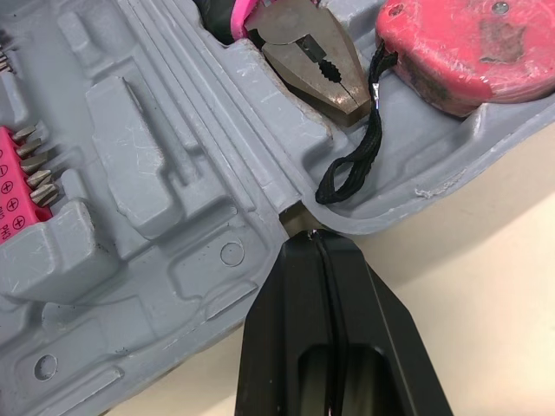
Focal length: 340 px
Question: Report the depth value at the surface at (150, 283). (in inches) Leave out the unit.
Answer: 4.3

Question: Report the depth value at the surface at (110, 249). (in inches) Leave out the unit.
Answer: 4.2

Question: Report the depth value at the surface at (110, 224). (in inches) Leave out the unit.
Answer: 4.4

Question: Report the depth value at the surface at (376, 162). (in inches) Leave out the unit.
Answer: 4.2

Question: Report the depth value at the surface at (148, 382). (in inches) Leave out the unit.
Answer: 3.7

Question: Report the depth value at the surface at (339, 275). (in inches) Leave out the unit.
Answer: 2.8

